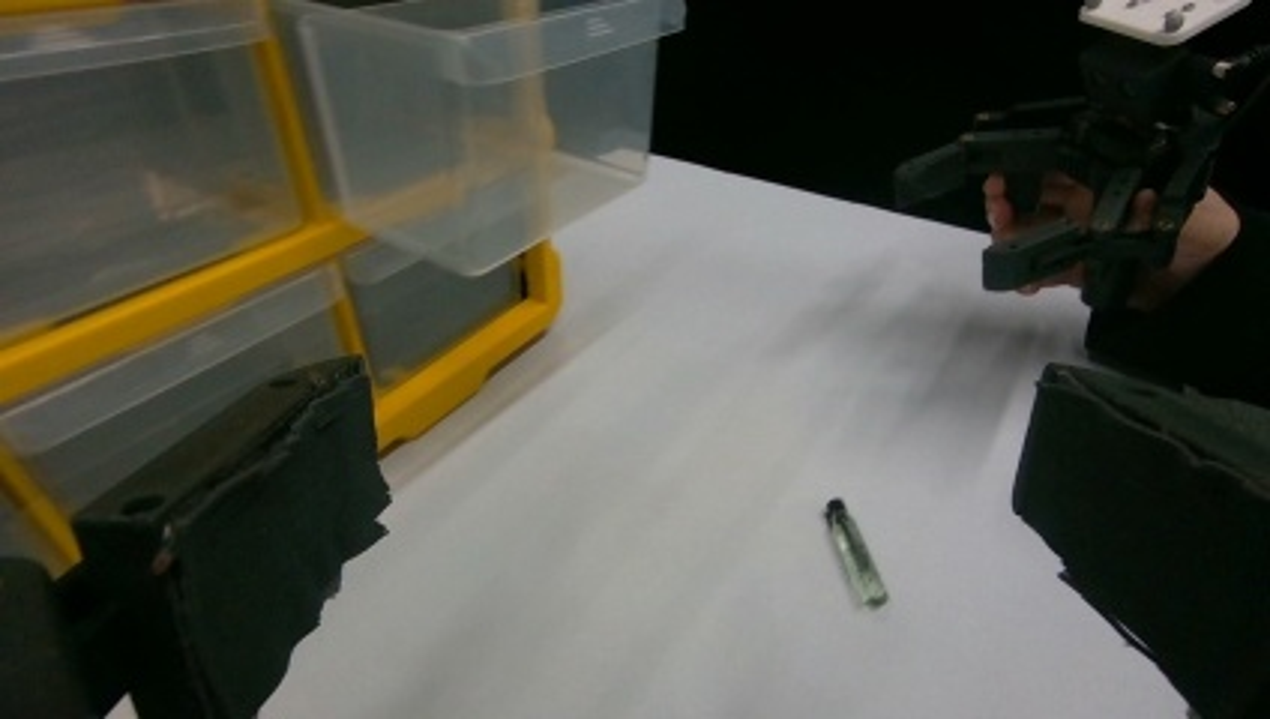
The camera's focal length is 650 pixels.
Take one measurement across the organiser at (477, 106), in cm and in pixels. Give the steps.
Actual size ≈ 12.9 cm
Opposite edges: (321, 137), (648, 137)
Size in pixels = 648 - 321 = 327 px
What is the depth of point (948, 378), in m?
0.38
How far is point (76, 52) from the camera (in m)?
0.17
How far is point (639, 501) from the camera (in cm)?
30.2
